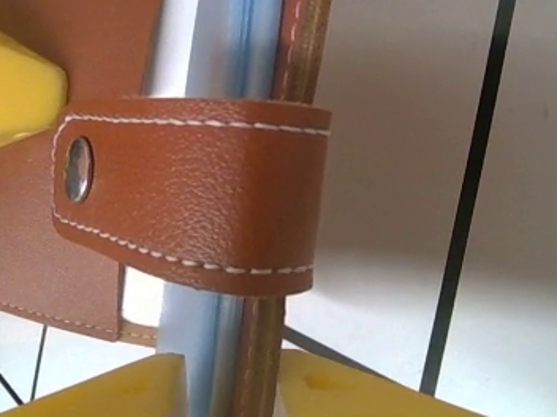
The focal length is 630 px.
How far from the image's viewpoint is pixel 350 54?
17.4 cm

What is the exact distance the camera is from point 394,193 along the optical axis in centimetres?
16.2

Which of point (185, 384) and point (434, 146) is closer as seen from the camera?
point (185, 384)

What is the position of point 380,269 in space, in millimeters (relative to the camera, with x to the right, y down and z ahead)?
(25, 15, 164)

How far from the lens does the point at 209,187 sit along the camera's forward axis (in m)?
0.070

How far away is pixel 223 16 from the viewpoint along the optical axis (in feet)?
0.284

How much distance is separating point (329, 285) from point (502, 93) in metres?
0.067

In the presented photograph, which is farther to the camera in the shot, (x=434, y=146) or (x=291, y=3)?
(x=434, y=146)

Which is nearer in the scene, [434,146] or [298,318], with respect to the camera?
[434,146]

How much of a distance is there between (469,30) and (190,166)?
10.2 cm

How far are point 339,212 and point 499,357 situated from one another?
5.4cm

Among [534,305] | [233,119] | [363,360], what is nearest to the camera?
[233,119]

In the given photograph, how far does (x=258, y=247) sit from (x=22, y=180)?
10.7 cm

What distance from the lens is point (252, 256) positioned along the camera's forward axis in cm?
6.9

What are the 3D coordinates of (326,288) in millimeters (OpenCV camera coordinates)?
(13, 21, 176)

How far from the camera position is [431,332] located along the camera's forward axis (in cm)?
15.3

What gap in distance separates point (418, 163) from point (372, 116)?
0.019 metres

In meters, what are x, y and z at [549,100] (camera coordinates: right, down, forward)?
(0.057, -0.023, 0.136)

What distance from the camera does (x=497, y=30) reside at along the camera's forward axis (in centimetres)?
14.4

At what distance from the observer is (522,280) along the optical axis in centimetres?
13.8

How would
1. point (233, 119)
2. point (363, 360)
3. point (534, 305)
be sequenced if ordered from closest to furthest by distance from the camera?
point (233, 119) < point (534, 305) < point (363, 360)

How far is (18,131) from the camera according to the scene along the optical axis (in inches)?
5.92
